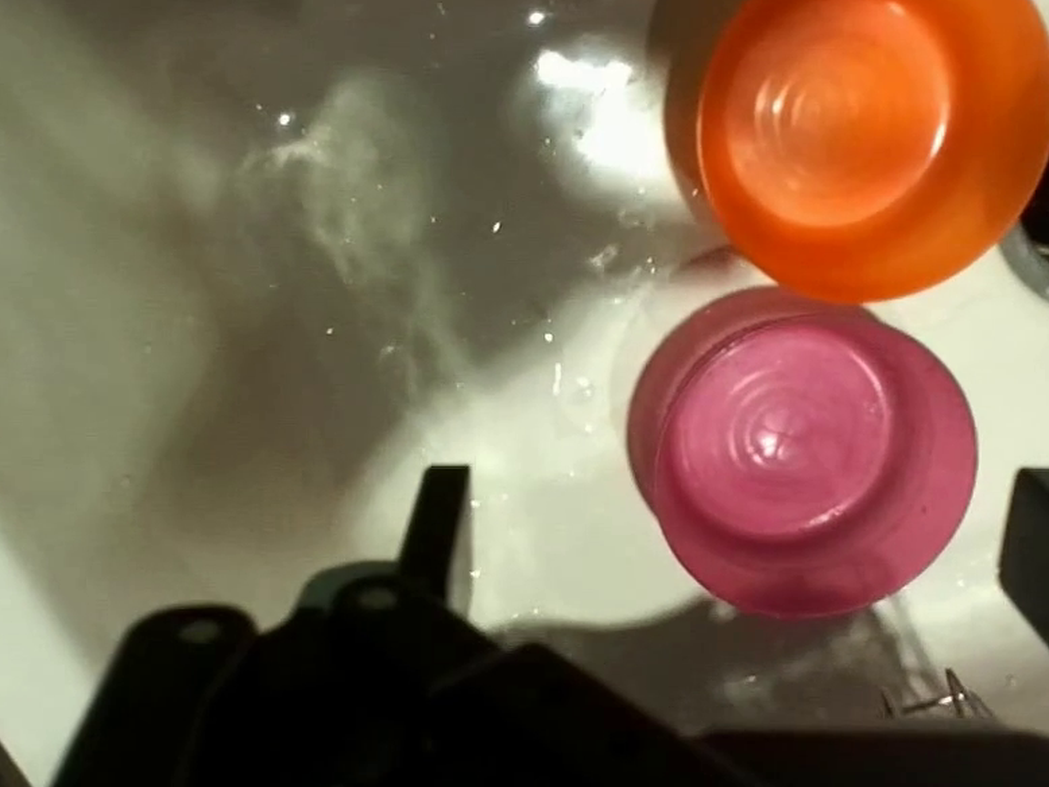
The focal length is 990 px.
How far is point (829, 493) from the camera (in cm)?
39.0
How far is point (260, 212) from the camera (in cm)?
35.1
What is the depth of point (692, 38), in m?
0.348
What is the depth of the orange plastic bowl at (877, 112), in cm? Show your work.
True size: about 11.2 cm
Edges: (735, 13), (1018, 215)
Size in pixels = sqrt((1018 - 735)^2 + (215 - 13)^2) = 348 px
Distance from the camera = focal length * true size / size in pixels = 990 * 11.2 / 348 = 31.9 cm
